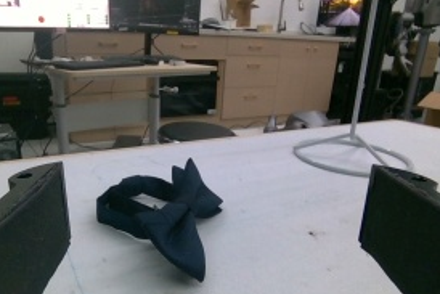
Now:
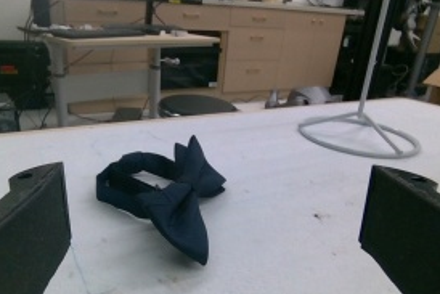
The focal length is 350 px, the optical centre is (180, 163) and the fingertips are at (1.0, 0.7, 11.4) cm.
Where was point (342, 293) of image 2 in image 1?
out of view
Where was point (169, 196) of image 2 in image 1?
[166, 215]
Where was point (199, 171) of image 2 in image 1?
[196, 191]
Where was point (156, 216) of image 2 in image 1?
[154, 234]
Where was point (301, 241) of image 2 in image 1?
[296, 258]
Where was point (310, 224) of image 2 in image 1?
[305, 241]
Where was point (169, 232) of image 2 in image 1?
[167, 250]
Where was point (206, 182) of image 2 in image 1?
[202, 202]
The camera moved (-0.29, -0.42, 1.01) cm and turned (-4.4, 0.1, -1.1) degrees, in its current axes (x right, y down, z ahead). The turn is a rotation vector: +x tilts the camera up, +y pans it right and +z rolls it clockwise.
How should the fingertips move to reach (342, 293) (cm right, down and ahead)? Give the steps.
Match in image 1: out of view, so can't triangulate
Depth ≈ 18.8 cm
Right of the camera = (x - centre x) * depth / focal length = (342 - 180) * 18.8 / 350 = 8.7 cm
Down from the camera = (y - centre y) * depth / focal length = (293 - 163) * 18.8 / 350 = 7.0 cm
Offset = (right, down, depth) - fingertips = (8.7, 7.0, 18.8) - (1.0, 0.7, 11.4) = (7.7, 6.3, 7.4) cm
Would closing now pinch that exact spot? no
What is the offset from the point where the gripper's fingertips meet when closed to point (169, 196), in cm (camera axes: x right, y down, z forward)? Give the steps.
Match in image 1: (166, 215)
Lens distortion: small
With the camera's turn undone = (166, 215) rotated by (4.4, -0.1, 1.1) degrees = (165, 188)
Shift in y = 188 - 196 = -8 px, too small to triangulate
Depth ≈ 20.5 cm
Right of the camera = (x - centre x) * depth / focal length = (169 - 180) * 20.5 / 350 = -0.6 cm
Down from the camera = (y - centre y) * depth / focal length = (196 - 163) * 20.5 / 350 = 1.9 cm
Offset = (right, down, depth) - fingertips = (-0.6, 1.9, 20.5) - (1.0, 0.7, 11.4) = (-1.6, 1.2, 9.1) cm
Would closing now pinch that exact spot? no
